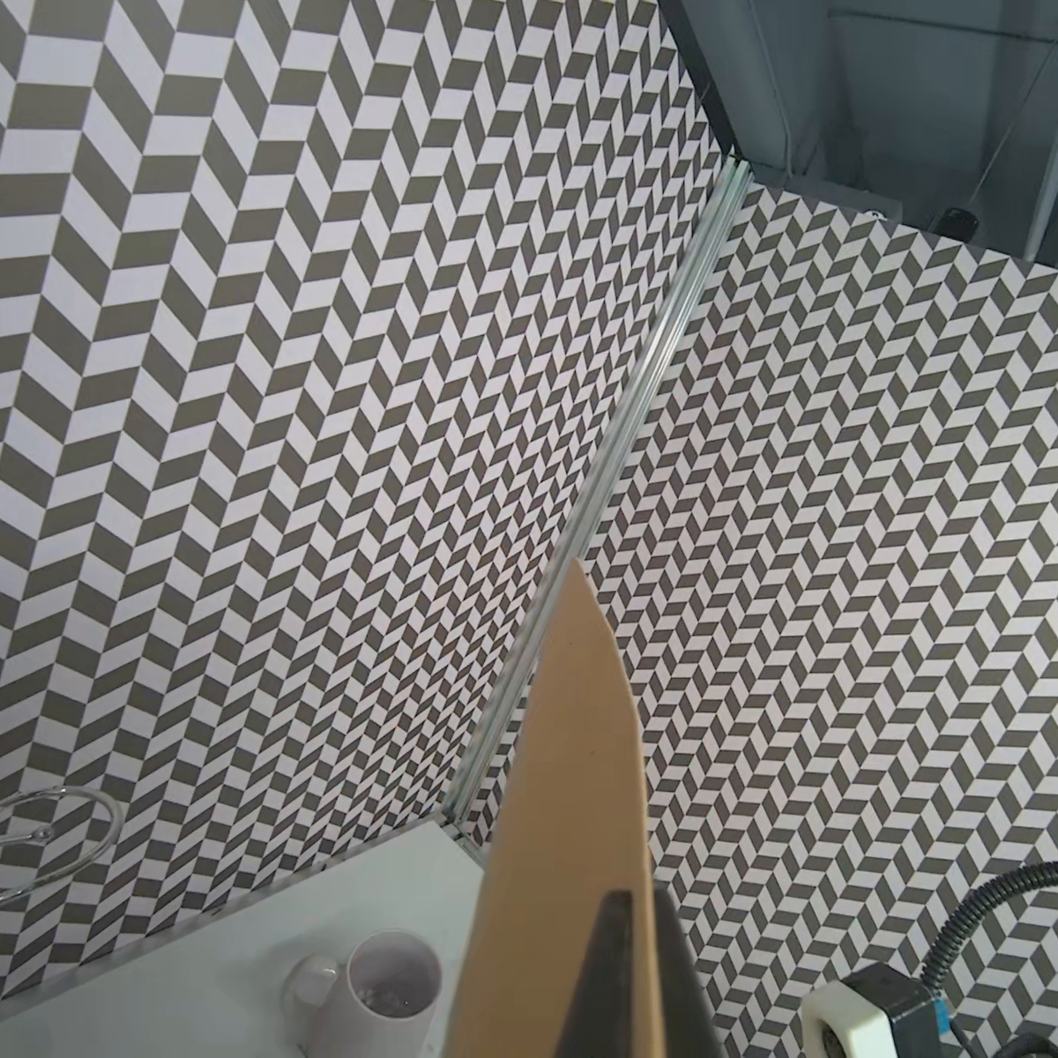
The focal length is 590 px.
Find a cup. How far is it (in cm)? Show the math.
Location: (382, 1023)
Edge pixels: (284, 994), (438, 994)
Apparent size = 438 - 284 = 154 px
Actual size ~ 14.1 cm
Distance from the camera = focal length * actual size / apparent size = 590 * 14.1 / 154 = 54.0 cm
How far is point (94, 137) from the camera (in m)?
0.30
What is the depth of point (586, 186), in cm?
58.5
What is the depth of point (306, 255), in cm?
41.0
